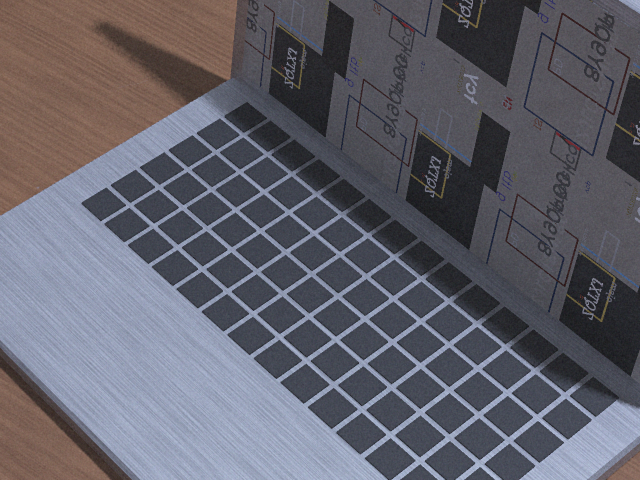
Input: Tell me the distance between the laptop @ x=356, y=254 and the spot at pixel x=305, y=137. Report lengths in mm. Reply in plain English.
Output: roughly 86 millimeters
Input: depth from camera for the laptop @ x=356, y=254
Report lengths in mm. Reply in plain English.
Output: Its depth is about 866 millimeters.
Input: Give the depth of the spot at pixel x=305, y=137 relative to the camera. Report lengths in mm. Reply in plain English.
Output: That's 921 millimeters.
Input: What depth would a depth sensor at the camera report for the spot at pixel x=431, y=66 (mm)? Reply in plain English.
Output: 822 millimeters, roughly.
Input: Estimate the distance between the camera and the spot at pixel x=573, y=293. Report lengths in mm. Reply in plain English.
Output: About 815 millimeters from the camera.
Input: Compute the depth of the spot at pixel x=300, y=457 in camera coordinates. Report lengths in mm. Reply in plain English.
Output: Roughly 786 millimeters from the viewpoint.
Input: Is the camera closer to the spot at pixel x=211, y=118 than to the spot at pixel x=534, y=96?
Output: no
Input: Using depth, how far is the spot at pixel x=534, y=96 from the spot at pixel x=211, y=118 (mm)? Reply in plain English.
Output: I get 216 millimeters.
